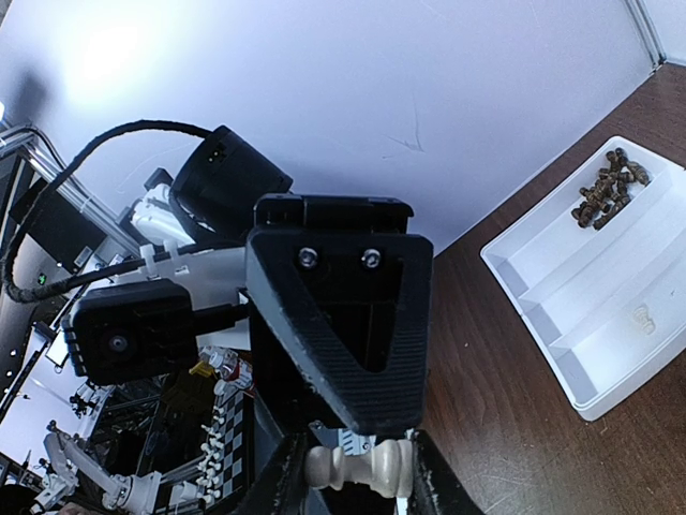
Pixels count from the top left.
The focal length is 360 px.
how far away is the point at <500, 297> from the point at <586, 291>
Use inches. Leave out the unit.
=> 4.9
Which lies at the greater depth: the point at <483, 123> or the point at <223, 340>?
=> point at <483, 123>
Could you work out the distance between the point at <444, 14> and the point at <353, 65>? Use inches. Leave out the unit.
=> 6.6
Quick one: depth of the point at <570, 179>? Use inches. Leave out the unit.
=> 16.8
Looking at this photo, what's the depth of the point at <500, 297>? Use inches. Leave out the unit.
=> 17.9
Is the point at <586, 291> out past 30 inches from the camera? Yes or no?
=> no
